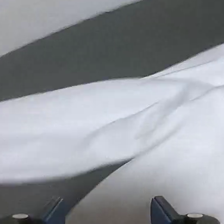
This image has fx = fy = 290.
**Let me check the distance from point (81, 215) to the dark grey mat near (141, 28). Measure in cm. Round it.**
27

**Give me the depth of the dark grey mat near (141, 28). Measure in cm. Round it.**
39

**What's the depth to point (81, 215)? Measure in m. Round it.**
0.20

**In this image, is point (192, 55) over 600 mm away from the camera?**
no

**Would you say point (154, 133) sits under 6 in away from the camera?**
no

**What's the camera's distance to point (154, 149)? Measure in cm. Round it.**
22

